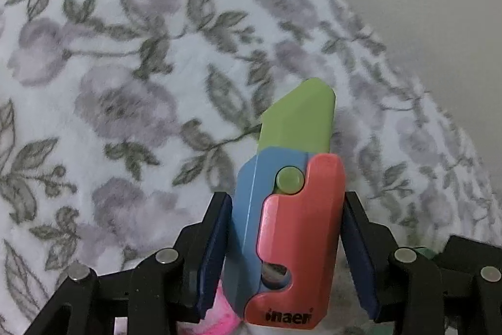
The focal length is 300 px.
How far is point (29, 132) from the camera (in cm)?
13.9
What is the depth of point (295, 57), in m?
0.27
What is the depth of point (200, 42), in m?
0.23
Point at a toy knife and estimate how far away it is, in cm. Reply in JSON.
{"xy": [289, 227], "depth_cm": 9.8}
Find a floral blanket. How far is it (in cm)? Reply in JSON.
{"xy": [41, 33], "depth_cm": 16.2}
